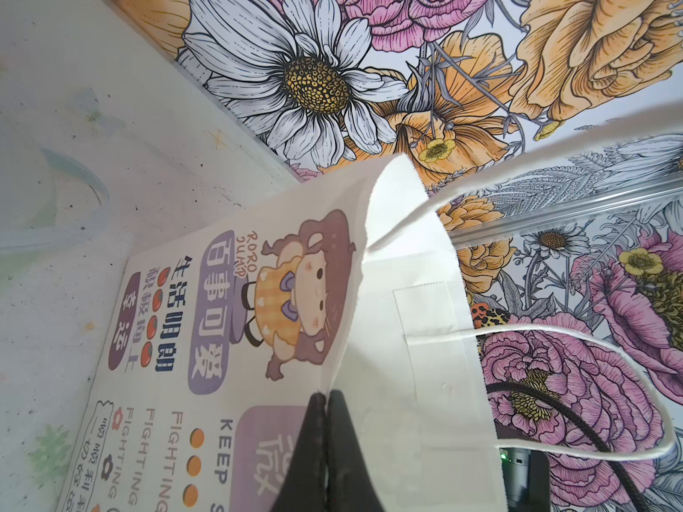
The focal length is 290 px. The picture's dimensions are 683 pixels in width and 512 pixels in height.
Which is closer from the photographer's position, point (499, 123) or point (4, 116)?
point (4, 116)

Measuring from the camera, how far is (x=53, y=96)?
0.780 feet

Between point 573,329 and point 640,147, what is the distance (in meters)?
0.36

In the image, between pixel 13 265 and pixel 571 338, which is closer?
pixel 13 265

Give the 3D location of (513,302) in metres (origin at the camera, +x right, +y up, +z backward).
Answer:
(0.420, -0.105, -0.731)

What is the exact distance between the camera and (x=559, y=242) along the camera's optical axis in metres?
0.72

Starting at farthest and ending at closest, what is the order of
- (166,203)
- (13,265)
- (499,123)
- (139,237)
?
(499,123), (166,203), (139,237), (13,265)

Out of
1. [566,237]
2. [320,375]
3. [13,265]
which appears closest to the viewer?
[320,375]

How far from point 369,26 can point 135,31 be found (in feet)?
0.94

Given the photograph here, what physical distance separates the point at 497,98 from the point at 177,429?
55.1cm

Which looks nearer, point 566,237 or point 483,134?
point 483,134

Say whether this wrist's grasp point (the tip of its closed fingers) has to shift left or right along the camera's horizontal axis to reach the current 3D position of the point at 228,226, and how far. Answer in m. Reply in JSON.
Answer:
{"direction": "left", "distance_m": 0.070}

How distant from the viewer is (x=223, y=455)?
13.0 cm

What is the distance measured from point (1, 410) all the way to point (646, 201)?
1.03 m

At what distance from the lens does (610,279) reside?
65.4 cm

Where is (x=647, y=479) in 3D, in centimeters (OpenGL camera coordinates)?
(55.0, -37.6, -55.9)

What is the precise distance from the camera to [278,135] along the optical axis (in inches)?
19.77

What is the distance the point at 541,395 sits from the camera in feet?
2.13

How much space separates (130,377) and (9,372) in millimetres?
80

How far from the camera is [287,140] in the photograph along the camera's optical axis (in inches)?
20.21

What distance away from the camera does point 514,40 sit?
0.38m

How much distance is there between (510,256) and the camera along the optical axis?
0.76 meters

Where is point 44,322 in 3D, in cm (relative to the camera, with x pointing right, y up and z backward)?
(-22.4, -4.7, -20.8)

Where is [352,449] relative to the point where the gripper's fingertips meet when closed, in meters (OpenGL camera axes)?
(0.008, 0.004, 0.024)

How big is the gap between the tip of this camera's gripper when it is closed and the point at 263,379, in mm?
46

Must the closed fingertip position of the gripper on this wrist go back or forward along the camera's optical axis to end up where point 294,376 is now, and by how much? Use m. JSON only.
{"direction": "forward", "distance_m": 0.023}

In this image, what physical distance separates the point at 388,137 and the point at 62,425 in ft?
1.73
